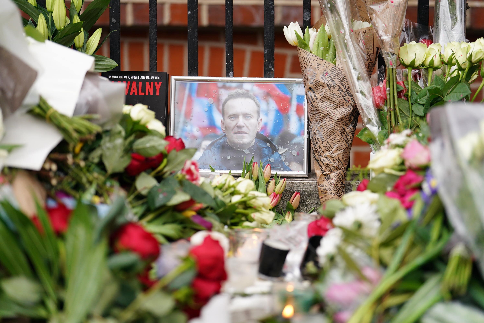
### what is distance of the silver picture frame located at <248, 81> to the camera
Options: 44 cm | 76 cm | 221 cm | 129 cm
129 cm

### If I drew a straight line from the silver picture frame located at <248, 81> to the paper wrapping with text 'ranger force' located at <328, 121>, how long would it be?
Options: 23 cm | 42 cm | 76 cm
23 cm

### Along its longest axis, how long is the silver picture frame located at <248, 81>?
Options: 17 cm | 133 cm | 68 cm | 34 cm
34 cm

